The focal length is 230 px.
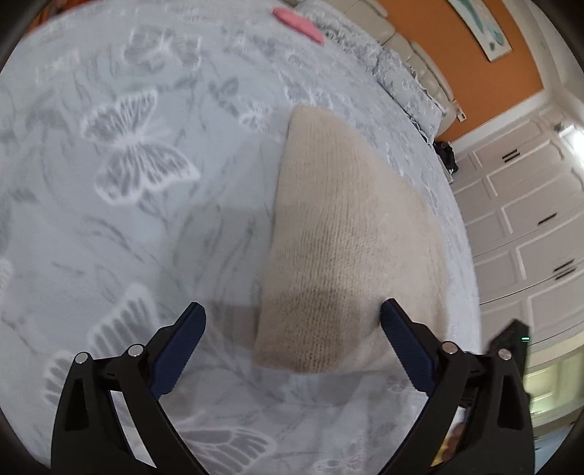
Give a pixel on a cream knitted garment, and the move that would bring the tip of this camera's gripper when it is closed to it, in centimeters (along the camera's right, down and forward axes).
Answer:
(339, 234), offset (3.1, -3.7, 1.0)

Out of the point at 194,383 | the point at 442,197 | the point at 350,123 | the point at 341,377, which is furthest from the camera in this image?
the point at 442,197

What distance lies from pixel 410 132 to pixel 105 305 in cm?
118.4

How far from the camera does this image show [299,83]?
1.054 ft

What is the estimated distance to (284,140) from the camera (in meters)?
0.227

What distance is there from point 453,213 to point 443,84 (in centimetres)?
124.7

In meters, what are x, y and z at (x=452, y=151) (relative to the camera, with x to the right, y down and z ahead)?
(1.693, -0.907, 1.781)

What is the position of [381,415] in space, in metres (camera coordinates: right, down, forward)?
(0.099, 0.194, 0.174)

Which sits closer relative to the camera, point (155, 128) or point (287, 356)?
point (287, 356)

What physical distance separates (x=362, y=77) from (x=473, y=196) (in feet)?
5.293

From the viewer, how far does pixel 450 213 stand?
30.25 inches

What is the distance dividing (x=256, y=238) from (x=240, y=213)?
22 millimetres

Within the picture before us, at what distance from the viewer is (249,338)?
0.440 feet

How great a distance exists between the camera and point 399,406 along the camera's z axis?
7.64 inches

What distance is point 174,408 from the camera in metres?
0.087

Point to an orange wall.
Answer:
(474, 73)

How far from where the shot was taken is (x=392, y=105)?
887mm

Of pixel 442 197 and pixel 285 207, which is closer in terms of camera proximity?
pixel 285 207

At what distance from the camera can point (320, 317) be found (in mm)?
117
